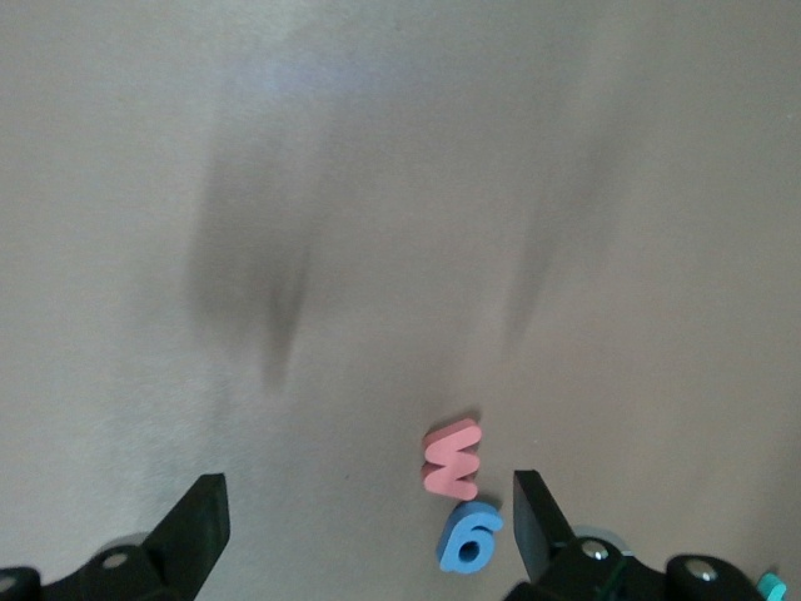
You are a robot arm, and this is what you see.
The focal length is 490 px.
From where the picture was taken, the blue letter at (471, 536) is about 0.22 m away.
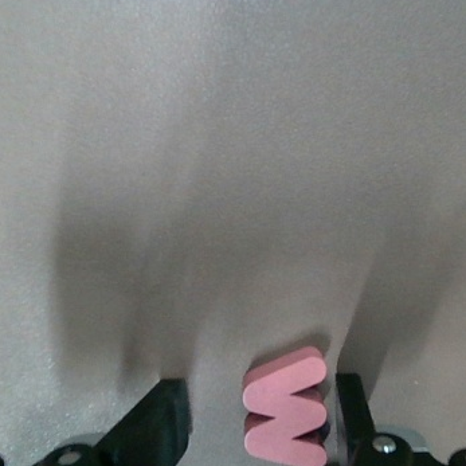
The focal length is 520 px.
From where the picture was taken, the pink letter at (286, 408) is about 0.15 m away.
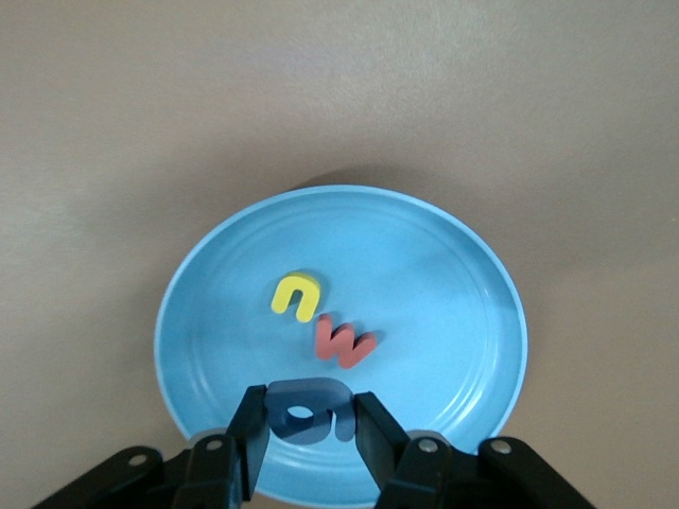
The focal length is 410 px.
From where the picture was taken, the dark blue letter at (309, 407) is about 0.14 m away.
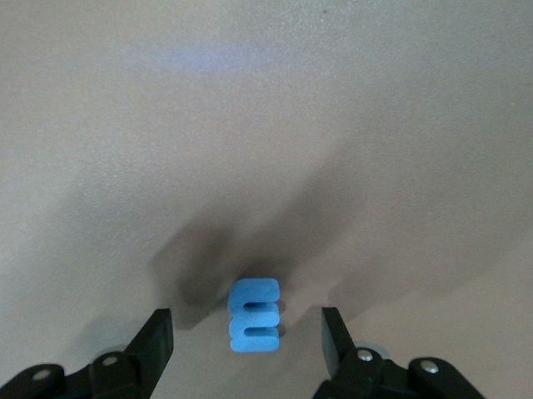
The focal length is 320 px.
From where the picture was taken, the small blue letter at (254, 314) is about 0.15 m away.
